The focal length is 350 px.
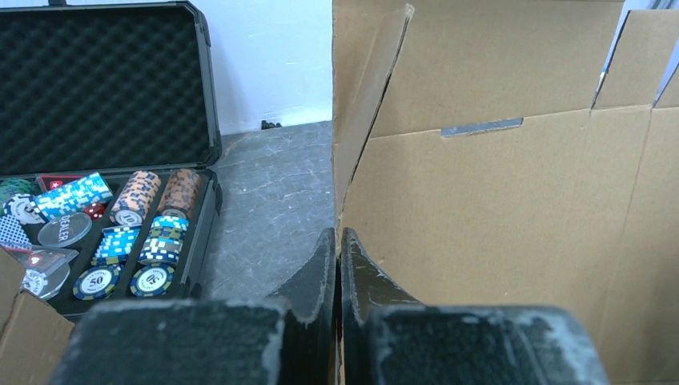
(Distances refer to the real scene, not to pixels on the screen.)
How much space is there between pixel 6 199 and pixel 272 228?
1.004ft

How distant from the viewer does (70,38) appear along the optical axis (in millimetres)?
435

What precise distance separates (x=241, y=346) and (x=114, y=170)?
1.744 feet

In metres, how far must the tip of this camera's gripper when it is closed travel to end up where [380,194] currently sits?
0.043

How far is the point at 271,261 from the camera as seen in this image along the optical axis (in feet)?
1.382

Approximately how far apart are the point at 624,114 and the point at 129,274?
430mm

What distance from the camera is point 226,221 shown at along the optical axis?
468mm

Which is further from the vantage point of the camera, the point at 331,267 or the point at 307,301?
the point at 331,267

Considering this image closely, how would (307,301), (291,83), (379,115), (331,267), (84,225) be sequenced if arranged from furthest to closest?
(291,83) → (84,225) → (379,115) → (331,267) → (307,301)

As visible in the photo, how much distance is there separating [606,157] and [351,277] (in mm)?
217

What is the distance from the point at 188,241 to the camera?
374 millimetres

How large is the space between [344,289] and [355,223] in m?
0.097

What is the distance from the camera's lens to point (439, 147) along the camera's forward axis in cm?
18.5

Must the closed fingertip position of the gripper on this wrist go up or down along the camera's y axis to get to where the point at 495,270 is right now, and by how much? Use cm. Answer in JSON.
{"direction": "down", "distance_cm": 3.4}

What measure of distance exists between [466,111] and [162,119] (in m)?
0.429

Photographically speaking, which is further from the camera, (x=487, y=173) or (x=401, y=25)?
(x=487, y=173)

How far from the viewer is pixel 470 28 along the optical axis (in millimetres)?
164

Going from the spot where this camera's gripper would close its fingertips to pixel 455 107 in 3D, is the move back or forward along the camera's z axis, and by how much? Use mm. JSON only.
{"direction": "forward", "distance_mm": 29}

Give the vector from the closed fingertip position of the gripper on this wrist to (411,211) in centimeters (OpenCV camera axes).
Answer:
(3.9, -0.9, 4.5)

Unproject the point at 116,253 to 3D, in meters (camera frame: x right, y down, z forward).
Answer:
(-0.239, 0.062, 0.358)

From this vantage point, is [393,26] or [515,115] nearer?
[393,26]

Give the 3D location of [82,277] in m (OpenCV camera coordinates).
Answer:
(-0.259, 0.082, 0.338)

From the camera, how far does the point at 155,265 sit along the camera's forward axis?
352 millimetres

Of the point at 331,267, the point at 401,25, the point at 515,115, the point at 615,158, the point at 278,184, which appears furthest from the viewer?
the point at 278,184

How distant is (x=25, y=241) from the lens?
0.366 meters

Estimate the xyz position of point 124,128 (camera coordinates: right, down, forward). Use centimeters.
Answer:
(-30.0, -8.8, 46.7)

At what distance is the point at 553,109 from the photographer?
19.7cm
